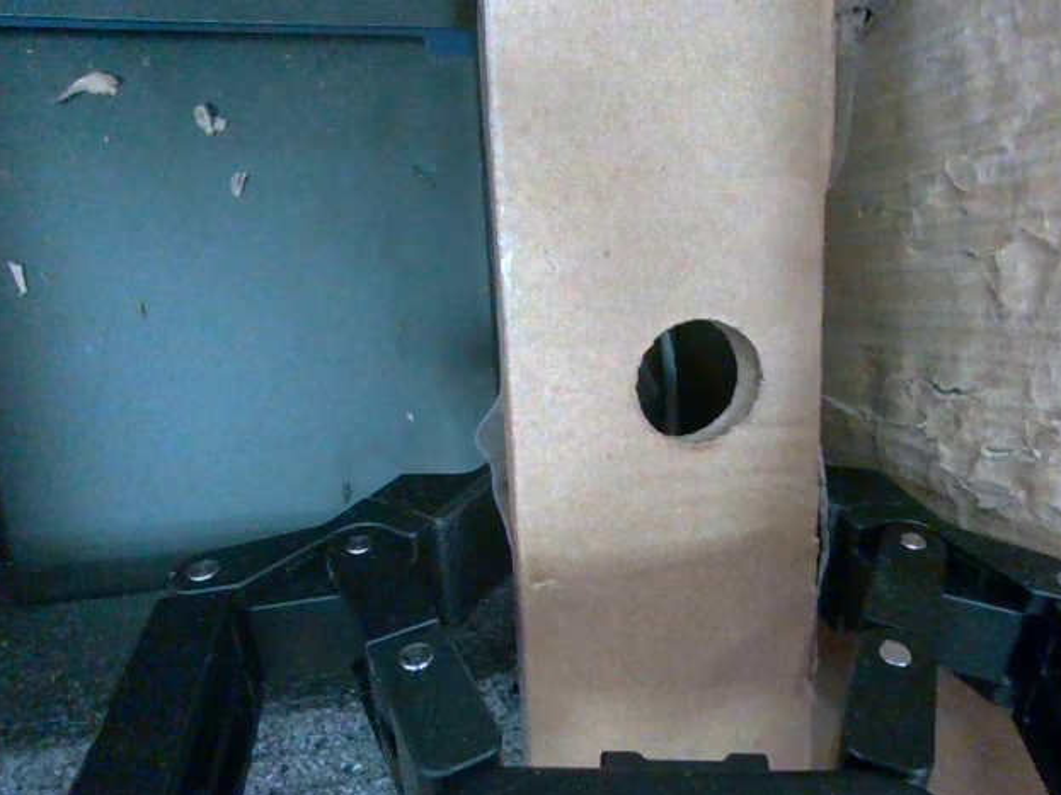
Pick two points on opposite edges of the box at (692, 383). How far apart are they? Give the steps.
True size ≈ 5.1 cm
Endpoints: (504, 383), (820, 383)
Size in pixels = 820 - 504 = 316 px
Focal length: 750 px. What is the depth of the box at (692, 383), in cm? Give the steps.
Distance from the camera = focal length · true size / size in pixels = 750 · 5.1 / 316 = 12.1 cm
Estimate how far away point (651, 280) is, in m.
0.114
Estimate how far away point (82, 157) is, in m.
0.228
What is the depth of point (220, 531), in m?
0.261
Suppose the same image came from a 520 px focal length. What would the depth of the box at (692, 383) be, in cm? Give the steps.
Distance from the camera = focal length · true size / size in pixels = 520 · 5.1 / 316 = 8.4 cm
